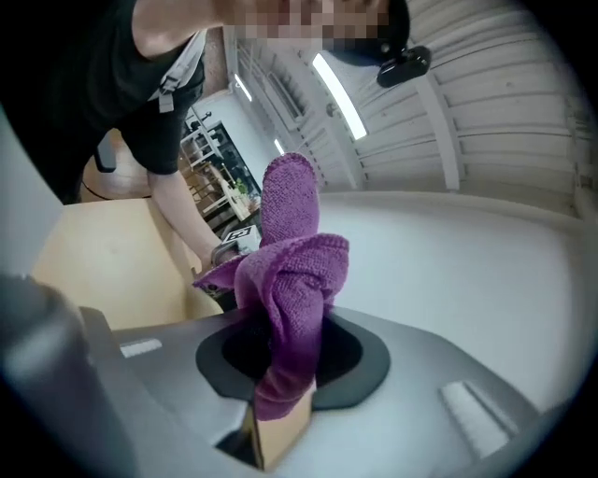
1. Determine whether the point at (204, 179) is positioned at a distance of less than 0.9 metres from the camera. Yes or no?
no
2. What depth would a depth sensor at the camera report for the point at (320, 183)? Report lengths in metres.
4.04 metres or so.
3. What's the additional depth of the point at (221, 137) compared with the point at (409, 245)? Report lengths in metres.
by 2.83 metres
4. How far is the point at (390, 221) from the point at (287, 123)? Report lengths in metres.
~3.41 metres
